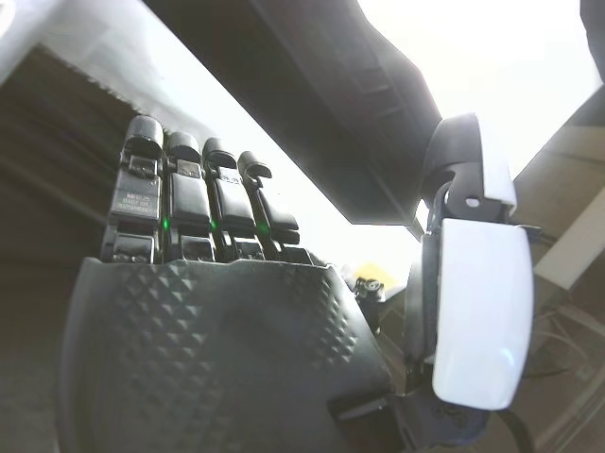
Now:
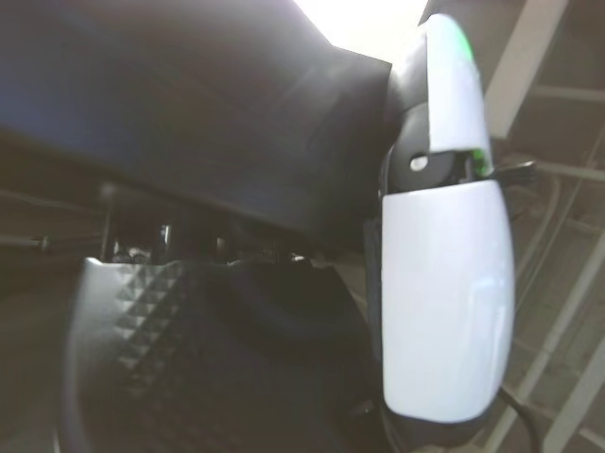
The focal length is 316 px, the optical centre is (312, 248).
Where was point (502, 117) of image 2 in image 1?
[567, 269]
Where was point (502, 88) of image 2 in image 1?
[573, 242]
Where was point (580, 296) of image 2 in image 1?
out of view
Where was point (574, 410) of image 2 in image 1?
out of view
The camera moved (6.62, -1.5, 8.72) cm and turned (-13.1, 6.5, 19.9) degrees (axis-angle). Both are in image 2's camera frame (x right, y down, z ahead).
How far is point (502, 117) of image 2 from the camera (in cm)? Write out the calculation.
In image 1: (567, 269)
Lens distortion: too large to triangulate
Depth ≈ 171.0 cm
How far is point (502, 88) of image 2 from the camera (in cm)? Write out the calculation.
In image 1: (573, 242)
Lens distortion: too large to triangulate
Depth ≈ 172.2 cm
